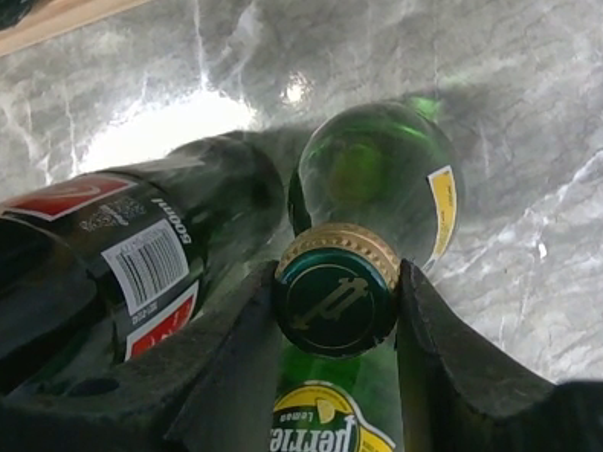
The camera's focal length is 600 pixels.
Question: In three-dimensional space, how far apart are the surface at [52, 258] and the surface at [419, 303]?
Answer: 8.8 centimetres

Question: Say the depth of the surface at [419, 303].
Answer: 11.4 centimetres

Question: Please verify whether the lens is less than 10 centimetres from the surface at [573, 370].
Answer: no

